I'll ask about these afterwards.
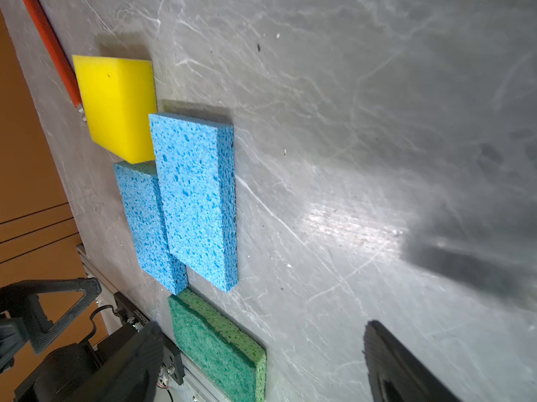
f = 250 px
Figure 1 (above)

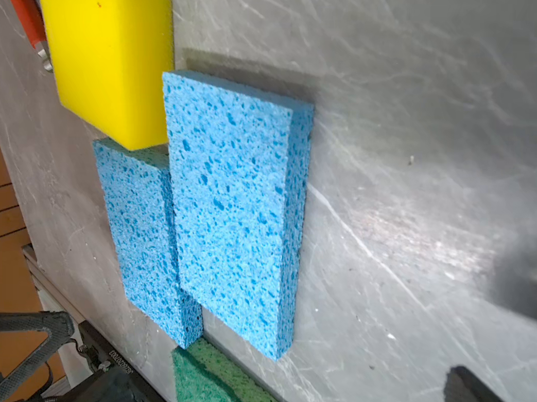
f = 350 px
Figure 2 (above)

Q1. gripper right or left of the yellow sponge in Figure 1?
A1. right

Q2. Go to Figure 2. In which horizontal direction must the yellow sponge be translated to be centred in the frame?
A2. right

